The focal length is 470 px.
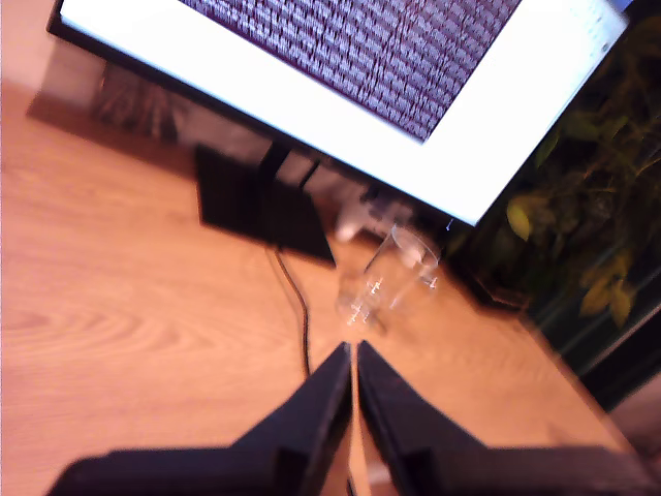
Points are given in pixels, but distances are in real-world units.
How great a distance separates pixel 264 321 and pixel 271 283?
0.206 feet

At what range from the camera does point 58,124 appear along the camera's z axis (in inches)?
18.98

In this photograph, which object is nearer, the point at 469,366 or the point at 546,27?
the point at 546,27

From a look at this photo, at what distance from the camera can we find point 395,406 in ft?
0.304

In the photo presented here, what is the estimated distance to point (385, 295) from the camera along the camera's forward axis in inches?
20.70

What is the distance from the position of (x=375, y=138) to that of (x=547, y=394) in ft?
1.507

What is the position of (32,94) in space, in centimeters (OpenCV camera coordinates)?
(-32.6, -17.2, 49.3)

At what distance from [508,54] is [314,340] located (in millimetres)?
385

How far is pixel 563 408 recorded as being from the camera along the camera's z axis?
2.276ft

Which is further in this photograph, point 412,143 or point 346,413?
point 412,143

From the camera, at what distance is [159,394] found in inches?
12.60

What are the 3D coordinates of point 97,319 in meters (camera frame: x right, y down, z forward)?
(-0.174, 0.045, 0.335)

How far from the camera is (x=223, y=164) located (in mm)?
625

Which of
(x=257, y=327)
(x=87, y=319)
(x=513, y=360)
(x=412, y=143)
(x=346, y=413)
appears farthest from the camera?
(x=513, y=360)

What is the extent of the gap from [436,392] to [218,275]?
273 mm

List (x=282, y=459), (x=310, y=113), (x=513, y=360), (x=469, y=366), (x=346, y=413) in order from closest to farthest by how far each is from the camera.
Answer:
(x=282, y=459) < (x=346, y=413) < (x=310, y=113) < (x=469, y=366) < (x=513, y=360)

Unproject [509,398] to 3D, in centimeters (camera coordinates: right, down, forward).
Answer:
(22.0, 18.6, 61.8)

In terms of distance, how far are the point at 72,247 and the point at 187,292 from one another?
9.5 cm

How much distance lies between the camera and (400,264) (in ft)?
1.635

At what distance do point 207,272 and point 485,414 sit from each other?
359mm

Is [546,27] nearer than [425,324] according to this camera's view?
Yes

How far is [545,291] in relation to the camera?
3.160ft

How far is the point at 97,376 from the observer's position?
0.996ft
